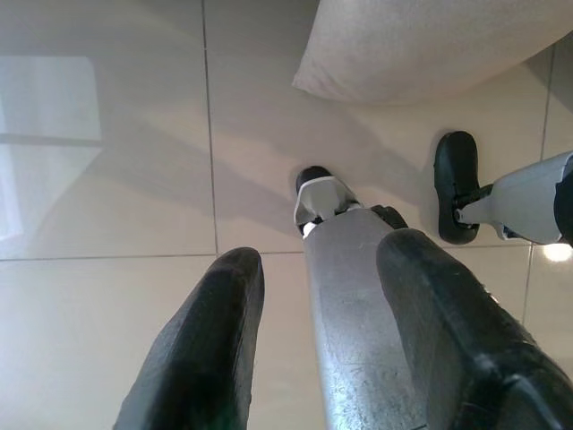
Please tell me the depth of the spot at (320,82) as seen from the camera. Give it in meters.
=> Approximately 0.482 meters.
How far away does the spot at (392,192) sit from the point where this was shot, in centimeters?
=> Somewhere near 62.5 centimeters.
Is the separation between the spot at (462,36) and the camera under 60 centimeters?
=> yes
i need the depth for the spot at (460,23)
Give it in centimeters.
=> Roughly 25.0 centimeters.
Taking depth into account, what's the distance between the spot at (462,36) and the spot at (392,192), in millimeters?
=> Close to 374 millimeters.
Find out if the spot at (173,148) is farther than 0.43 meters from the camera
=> yes
